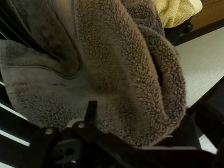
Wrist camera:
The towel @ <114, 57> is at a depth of 0.201m.
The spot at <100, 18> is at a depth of 0.196m.
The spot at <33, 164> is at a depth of 0.083m.
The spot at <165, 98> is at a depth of 0.179m.
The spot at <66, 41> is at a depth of 0.265m.
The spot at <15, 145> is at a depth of 0.174m.
